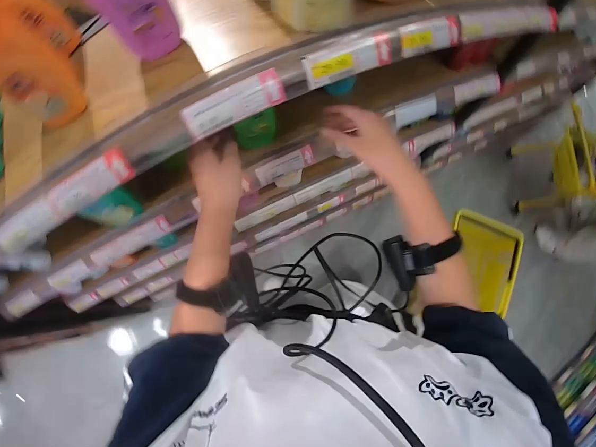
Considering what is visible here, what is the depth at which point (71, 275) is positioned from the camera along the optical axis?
1.517 ft

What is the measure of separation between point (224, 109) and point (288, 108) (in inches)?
7.84

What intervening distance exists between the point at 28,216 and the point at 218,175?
0.719ft

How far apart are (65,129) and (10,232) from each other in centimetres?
13.1

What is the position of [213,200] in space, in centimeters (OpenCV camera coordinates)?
(-9.6, -2.7, 36.5)

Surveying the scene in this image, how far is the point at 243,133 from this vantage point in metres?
0.44

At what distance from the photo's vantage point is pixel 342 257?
1365 millimetres

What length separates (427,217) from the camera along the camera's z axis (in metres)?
0.36

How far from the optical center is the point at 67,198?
265mm

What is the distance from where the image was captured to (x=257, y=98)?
0.946 ft

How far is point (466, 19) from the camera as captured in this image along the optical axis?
0.995 feet

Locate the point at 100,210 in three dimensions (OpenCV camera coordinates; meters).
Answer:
(-0.258, -0.021, 0.374)

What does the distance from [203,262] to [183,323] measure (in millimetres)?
75

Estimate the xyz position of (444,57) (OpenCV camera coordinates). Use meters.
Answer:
(0.296, -0.318, 0.527)

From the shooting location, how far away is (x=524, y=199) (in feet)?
4.64

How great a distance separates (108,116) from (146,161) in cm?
6.1

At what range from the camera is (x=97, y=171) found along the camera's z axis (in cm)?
26.5
